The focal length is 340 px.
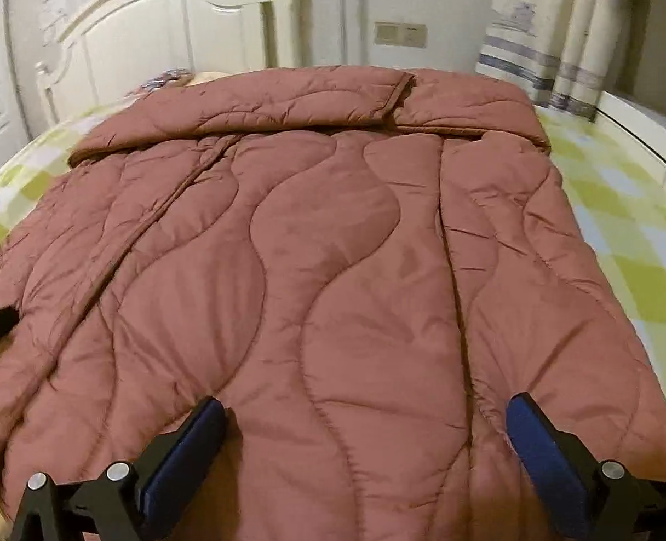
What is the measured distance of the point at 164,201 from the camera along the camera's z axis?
0.204 m

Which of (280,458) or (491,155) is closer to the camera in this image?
(280,458)

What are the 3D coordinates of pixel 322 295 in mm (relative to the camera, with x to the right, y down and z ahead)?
(-4, 10, 137)

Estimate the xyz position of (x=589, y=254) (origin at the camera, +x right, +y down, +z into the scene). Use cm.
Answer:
(13.7, -1.2, 14.5)

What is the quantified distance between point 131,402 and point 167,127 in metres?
0.286

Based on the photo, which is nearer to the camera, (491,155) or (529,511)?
(529,511)

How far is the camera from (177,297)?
14.2 cm

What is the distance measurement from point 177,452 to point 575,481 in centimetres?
10.1

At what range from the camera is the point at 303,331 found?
125 millimetres

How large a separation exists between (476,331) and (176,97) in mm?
375

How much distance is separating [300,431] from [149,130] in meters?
0.341

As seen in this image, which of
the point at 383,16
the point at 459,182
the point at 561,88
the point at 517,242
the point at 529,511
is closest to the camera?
the point at 529,511

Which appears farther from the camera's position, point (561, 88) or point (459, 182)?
point (561, 88)

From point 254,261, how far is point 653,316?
235 millimetres

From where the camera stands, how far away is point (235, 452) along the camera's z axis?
95mm

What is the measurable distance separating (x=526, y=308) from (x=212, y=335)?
0.419 ft

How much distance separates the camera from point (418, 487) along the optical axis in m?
0.080

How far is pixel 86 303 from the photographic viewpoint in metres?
0.147

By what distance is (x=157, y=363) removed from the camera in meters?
0.120

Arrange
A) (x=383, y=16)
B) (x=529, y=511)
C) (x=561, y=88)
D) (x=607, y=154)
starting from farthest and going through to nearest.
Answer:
(x=383, y=16)
(x=561, y=88)
(x=607, y=154)
(x=529, y=511)

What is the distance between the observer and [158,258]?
0.163 m

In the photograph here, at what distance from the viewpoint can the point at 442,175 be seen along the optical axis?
0.659ft

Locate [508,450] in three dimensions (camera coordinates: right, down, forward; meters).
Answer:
(0.055, 0.056, 0.086)
